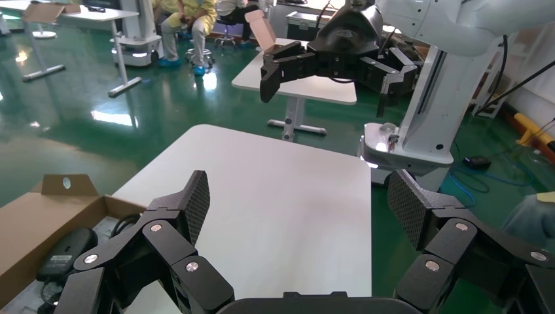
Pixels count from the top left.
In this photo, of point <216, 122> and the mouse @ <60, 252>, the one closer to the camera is the mouse @ <60, 252>.
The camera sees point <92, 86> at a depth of 2.98 metres.
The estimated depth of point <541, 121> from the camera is 2.89 metres.
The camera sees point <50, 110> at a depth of 2.46 metres.
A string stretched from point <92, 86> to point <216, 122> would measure 1.53 metres.
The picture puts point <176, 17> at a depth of 3.36 metres.
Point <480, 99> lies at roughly 3.33 metres from the camera.
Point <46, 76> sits 3.08 metres from the camera.
